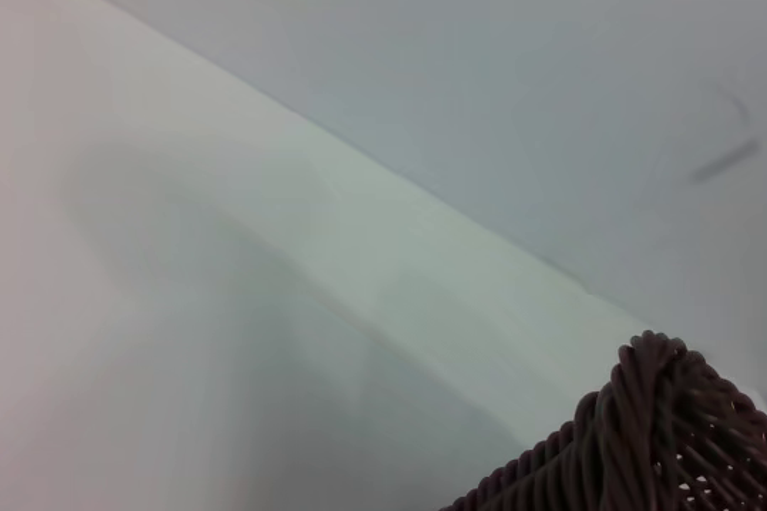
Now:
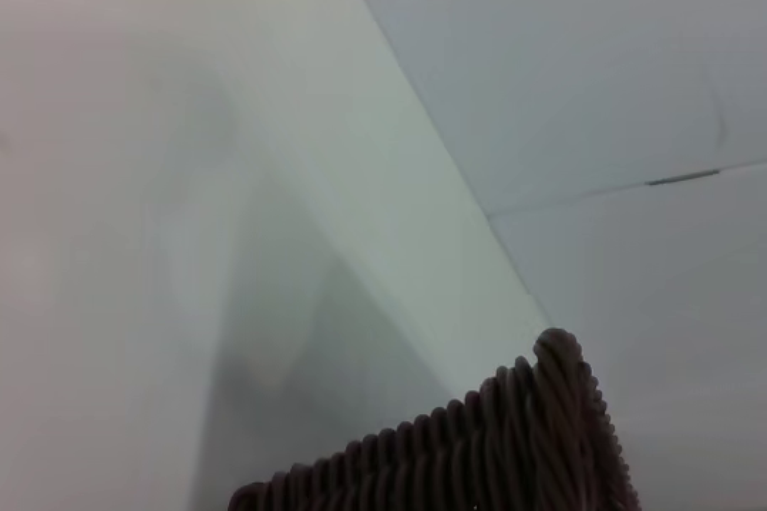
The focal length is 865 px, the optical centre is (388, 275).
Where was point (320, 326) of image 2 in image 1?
[376, 500]
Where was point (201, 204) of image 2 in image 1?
[214, 462]
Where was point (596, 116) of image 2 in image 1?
[613, 151]
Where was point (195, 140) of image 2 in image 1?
[193, 404]
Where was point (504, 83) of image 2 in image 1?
[509, 157]
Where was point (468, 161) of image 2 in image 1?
[509, 228]
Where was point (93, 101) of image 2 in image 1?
[80, 437]
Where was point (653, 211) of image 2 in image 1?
[714, 208]
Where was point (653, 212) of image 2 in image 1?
[715, 209]
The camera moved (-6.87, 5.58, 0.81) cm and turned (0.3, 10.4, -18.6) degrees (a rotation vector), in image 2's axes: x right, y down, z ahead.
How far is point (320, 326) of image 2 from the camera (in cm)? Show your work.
Same point in image 1: (376, 500)
Lens distortion: small
Corrected for the turn = (376, 500) rotated by (-0.3, -10.4, 18.6) degrees = (145, 469)
Disparity in x = 145 - 320 = -175 px
Pixels from centre = 145 - 388 = -243 px
Depth = (focal length · move right - pixels from centre · move ahead) / disparity = (865 · (-6.87) - (-243) · 0.81) / (-175) = (-5942.55 - (-196.83)) / (-175) = -5745.72 / (-175) = 32.8 cm
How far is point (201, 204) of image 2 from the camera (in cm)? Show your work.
Same point in image 1: (214, 462)
Lens distortion: small
Corrected for the turn = (214, 462) rotated by (-0.3, -10.4, 18.6) degrees = (-11, 383)
Disparity in x = -11 - 201 = -212 px
Pixels from centre = -11 - 388 = -399 px
Depth = (focal length · move right - pixels from centre · move ahead) / disparity = (865 · (-6.87) - (-399) · 0.81) / (-212) = (-5942.55 - (-323.19)) / (-212) = -5619.36 / (-212) = 26.5 cm
